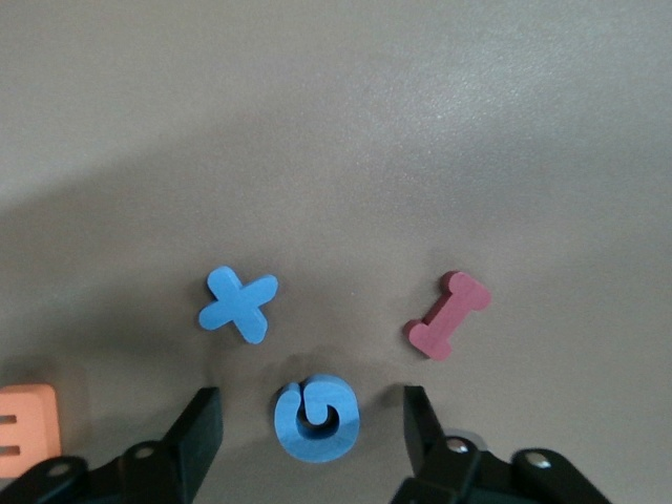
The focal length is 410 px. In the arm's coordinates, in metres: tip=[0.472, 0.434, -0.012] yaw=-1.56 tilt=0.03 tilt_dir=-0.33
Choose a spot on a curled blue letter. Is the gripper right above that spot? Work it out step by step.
Curled blue letter: pixel (317, 417)
Spot straight below the gripper: (311, 401)
Gap right in the picture ≈ 0.003 m
Gap up in the picture ≈ 0.000 m
Picture right, in the arm's axes = (cos(yaw), sin(yaw)) = (cos(-1.56), sin(-1.56)) = (0.011, -1.000)
Picture up, in the arm's axes = (-sin(yaw), cos(yaw)) = (1.000, 0.011)
Move = gap right × picture right + gap up × picture up = 0.003 × (0.011, -1.000) + 0.000 × (1.000, 0.011) = (0.000, -0.003) m
New position = tip + move = (0.472, 0.434) + (0.000, -0.003) = (0.472, 0.431) m
Length of the move = √(0.000² + (-0.003)²) = 0.003 m
Lined up (within 0.02 m)? 0.003 < 0.02, so yes
